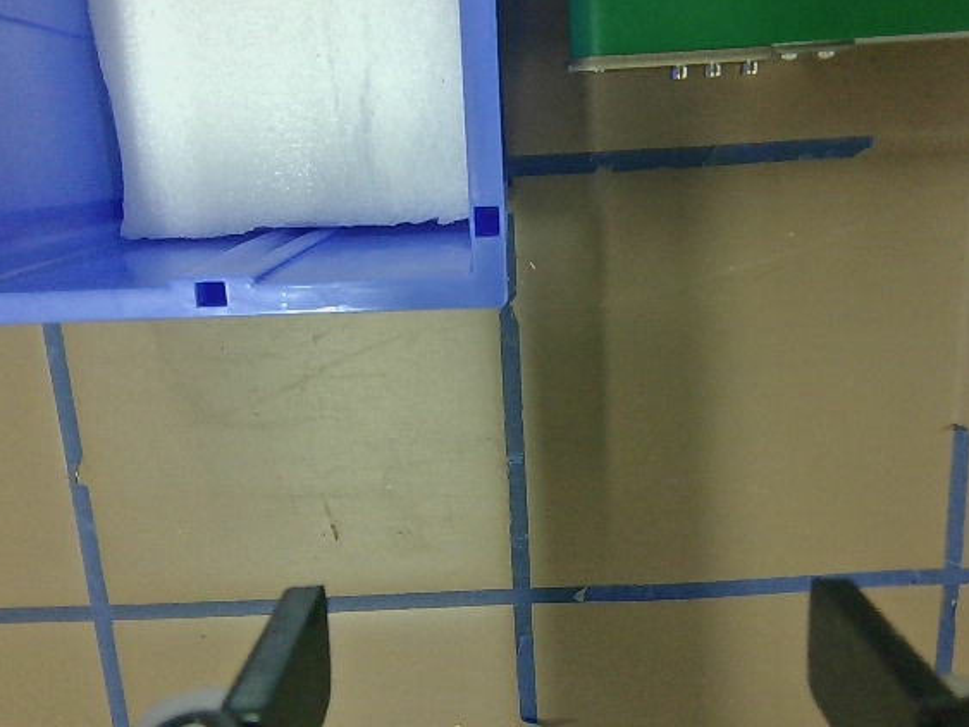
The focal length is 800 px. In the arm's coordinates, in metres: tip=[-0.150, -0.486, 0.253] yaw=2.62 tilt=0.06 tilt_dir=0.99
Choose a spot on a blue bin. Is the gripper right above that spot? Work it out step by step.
Blue bin: pixel (38, 252)
Where the gripper would land: (529, 339)
Gap right in the image ≈ -0.198 m
Gap up in the image ≈ 0.058 m
Image right, in the arm's axes = (cos(yaw), sin(yaw)) = (cos(2.62), sin(2.62)) = (-0.867, 0.498)
Image up, in the arm's axes = (-sin(yaw), cos(yaw)) = (-0.498, -0.867)
Move = gap right × image right + gap up × image up = -0.198 × (-0.867, 0.498) + 0.058 × (-0.498, -0.867) = (0.143, -0.149) m
Target = tip + move = (-0.150, -0.486) + (0.143, -0.149) = (-0.007, -0.635) m
Length of the move = √(0.143² + (-0.149)²) = 0.207 m
Lined up (within 0.02 m)? 0.207 ≥ 0.02, so no
